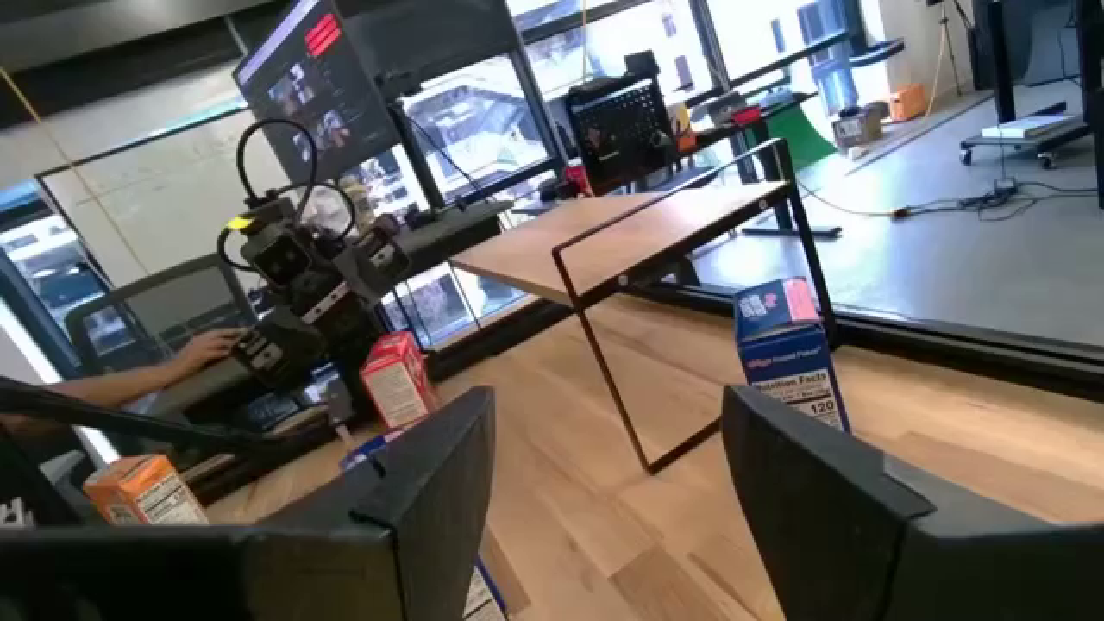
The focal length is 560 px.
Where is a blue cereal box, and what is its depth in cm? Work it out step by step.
Pixel: (784, 351)
Opposite edges: (745, 374), (830, 351)
Size in pixels = √((830 − 745)² + (374 − 351)²) = 88 px
Actual size ≈ 4.1 cm
Depth = focal length × actual size / size in pixels = 560 × 4.1 / 88 = 26.1 cm
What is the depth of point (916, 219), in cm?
287.6
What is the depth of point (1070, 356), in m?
0.328
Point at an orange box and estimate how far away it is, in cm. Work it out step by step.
Pixel: (140, 494)
Opposite edges: (85, 491), (188, 489)
Size in pixels = √((188 − 85)² + (491 − 489)²) = 103 px
Actual size ≈ 8.4 cm
Depth = focal length × actual size / size in pixels = 560 × 8.4 / 103 = 45.7 cm
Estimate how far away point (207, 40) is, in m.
2.820
